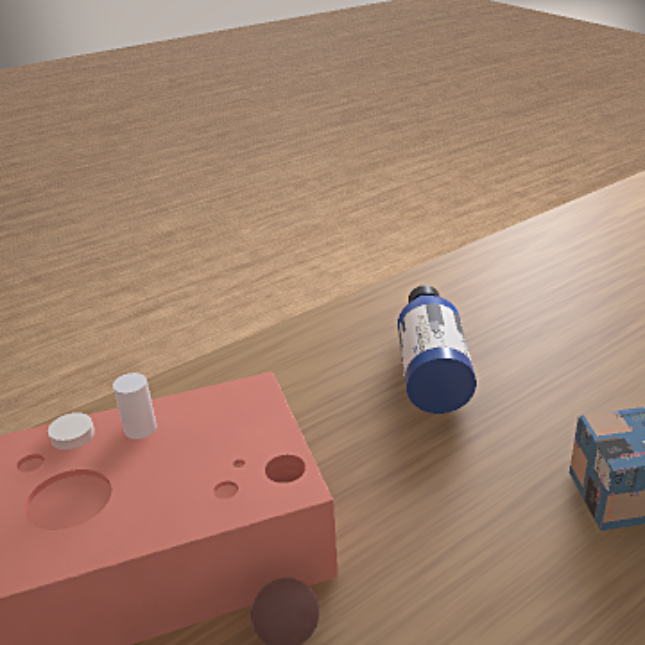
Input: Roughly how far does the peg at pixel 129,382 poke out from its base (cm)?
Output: 3.8cm
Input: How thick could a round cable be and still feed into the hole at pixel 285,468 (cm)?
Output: 2.6cm
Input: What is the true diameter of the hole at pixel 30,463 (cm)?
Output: 1.6cm
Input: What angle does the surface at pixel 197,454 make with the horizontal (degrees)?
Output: 0°
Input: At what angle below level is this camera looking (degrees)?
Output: 33°
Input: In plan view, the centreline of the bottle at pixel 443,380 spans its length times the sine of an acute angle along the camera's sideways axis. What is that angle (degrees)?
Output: 2°
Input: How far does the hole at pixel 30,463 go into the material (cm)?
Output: 0.4cm
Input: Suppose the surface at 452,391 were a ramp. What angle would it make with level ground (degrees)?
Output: 90°
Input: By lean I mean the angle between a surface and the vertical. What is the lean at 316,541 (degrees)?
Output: 0°
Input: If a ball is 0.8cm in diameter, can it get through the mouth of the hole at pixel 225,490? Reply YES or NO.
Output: YES
